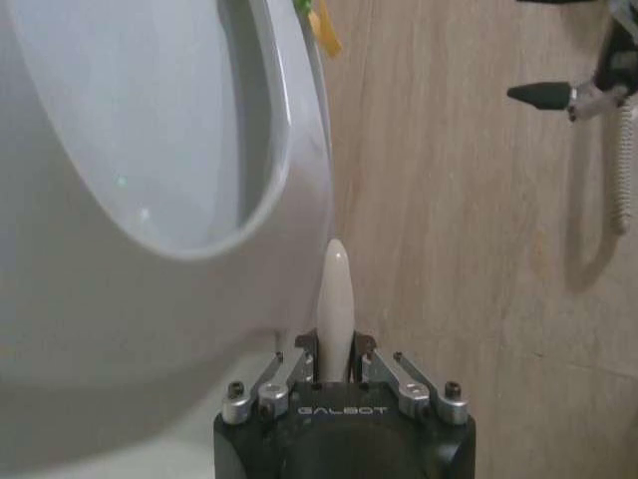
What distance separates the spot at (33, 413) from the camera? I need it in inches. About 7.2 in.
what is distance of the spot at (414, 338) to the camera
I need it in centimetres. About 59.9 cm.
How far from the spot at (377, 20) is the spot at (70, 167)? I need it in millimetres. About 751 mm.
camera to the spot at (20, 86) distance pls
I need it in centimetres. About 14.4 cm.
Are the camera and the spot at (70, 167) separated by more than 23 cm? Nope.
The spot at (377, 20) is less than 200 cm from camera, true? Yep.
